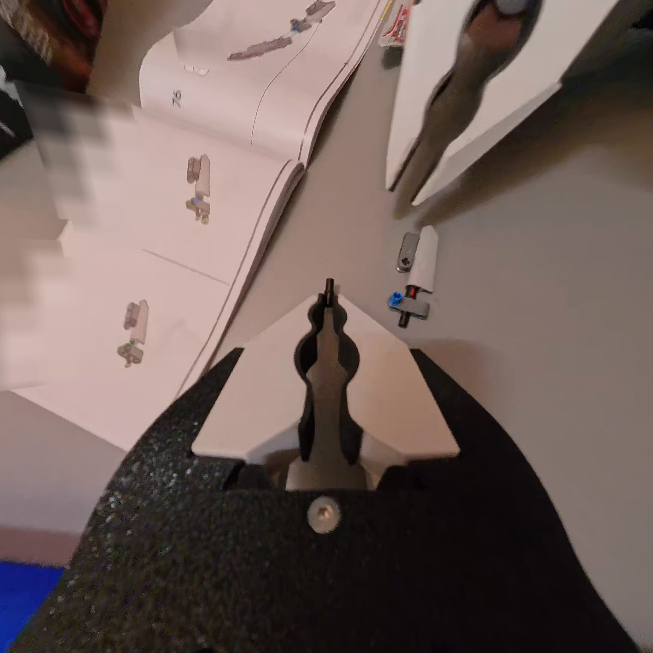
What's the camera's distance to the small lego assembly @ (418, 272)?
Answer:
Its depth is about 15.9 cm.
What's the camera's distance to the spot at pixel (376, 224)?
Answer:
Its depth is about 17.1 cm.
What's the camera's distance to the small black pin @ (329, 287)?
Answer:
Its depth is about 15.7 cm.
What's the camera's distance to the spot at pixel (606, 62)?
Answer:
Its depth is about 18.6 cm.
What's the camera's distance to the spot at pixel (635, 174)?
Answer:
Its depth is about 16.9 cm.
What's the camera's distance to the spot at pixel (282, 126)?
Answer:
Its depth is about 17.4 cm.
